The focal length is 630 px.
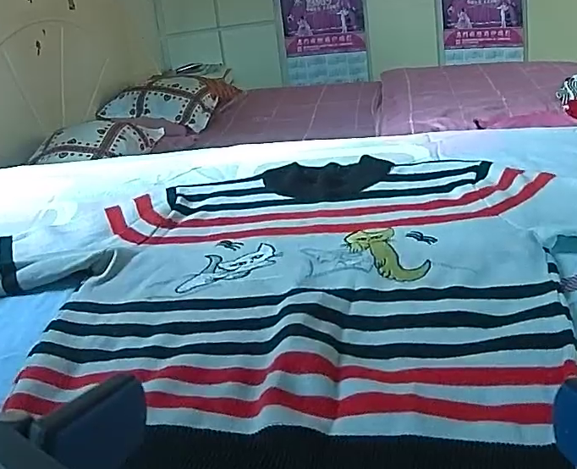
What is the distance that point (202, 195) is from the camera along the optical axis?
30.93 inches

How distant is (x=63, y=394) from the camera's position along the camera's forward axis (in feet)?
1.517

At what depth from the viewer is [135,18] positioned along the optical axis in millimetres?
2804

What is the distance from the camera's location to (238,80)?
317.0cm

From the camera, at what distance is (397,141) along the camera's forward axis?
891 millimetres

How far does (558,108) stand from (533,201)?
129.7 centimetres

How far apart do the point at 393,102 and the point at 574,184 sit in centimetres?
141.3

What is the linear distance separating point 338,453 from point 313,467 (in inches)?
0.71

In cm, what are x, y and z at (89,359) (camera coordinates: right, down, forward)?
(-16.7, 10.3, 50.4)

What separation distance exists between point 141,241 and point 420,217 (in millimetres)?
304

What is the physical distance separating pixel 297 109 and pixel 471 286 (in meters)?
1.820

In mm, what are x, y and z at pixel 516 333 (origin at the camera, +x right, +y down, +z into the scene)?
(170, 74, 450)

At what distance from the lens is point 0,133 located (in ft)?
5.546

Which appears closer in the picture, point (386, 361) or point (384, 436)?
point (384, 436)

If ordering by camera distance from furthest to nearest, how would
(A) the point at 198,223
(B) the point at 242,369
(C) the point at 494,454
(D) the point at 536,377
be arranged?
(A) the point at 198,223, (B) the point at 242,369, (D) the point at 536,377, (C) the point at 494,454

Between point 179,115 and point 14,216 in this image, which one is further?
point 179,115

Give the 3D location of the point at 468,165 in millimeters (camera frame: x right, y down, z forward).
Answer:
(218, -85, 749)

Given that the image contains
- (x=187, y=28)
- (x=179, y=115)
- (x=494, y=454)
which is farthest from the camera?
(x=187, y=28)

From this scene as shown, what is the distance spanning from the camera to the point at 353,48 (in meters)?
3.030

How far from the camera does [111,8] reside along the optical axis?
2423mm

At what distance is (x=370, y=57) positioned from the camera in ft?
9.961

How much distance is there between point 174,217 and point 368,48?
2.502m
